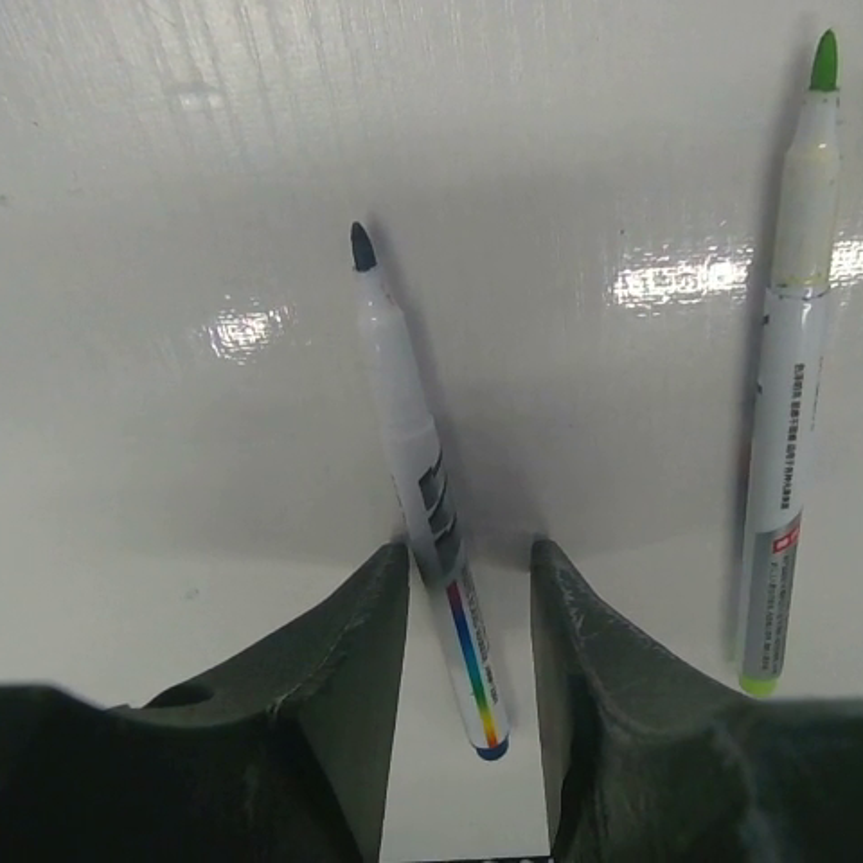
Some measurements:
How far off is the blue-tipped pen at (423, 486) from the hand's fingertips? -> 0.023 m away.
